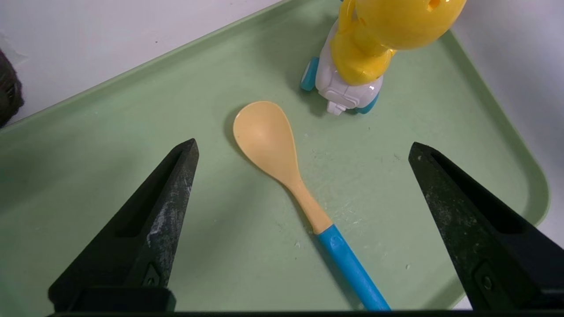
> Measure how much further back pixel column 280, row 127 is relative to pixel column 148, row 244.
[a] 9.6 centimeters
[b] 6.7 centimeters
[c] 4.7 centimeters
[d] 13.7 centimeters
d
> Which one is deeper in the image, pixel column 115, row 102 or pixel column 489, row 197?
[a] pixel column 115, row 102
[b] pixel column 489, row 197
a
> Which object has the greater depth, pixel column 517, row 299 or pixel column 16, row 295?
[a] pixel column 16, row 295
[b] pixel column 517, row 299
a
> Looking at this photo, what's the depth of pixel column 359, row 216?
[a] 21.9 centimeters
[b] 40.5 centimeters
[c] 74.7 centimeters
a
